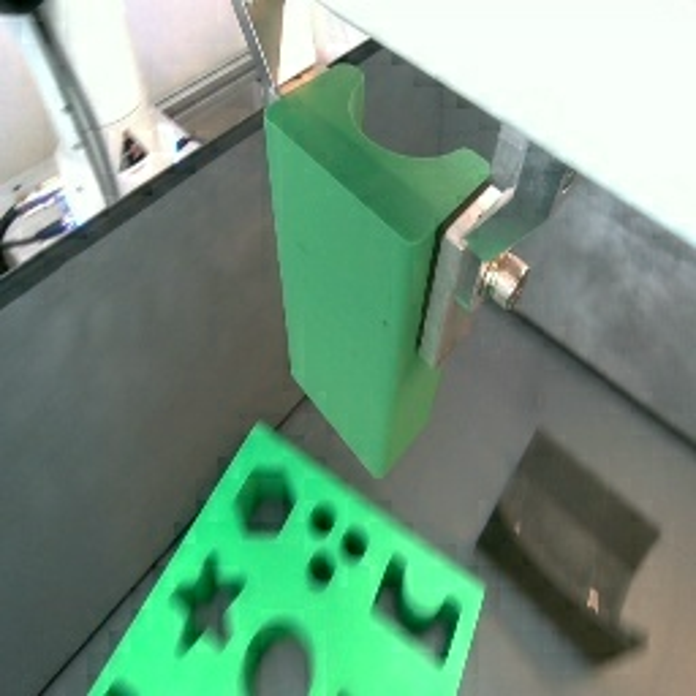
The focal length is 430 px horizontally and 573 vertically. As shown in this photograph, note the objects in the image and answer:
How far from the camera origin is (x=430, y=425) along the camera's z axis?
46.9cm

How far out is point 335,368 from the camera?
172 mm

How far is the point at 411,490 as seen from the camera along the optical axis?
1.424ft

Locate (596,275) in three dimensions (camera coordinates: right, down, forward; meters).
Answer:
(0.299, -0.066, 0.491)

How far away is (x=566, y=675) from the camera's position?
1.165 feet

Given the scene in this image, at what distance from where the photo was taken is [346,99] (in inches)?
5.51

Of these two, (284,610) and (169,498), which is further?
(169,498)

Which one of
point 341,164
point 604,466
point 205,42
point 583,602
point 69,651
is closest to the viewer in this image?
point 341,164

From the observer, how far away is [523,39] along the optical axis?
0.064m

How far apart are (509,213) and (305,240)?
70mm

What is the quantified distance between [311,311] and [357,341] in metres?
0.026

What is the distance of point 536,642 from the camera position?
36.7 cm

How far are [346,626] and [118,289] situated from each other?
288mm

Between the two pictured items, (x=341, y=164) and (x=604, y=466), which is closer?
(x=341, y=164)

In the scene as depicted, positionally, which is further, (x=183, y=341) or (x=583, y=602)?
(x=183, y=341)

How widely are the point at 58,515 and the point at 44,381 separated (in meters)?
0.084

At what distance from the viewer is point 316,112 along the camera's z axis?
0.447ft

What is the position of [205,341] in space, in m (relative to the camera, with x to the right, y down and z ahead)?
(-0.132, -0.007, 0.418)

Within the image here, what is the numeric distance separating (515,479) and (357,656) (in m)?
0.213

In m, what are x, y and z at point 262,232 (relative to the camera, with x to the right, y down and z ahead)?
(-0.082, -0.094, 0.449)

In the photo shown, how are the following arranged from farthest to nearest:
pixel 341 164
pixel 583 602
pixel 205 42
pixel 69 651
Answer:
pixel 205 42, pixel 69 651, pixel 583 602, pixel 341 164

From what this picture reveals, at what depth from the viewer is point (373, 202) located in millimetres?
116

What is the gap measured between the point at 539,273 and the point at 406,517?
0.931 ft
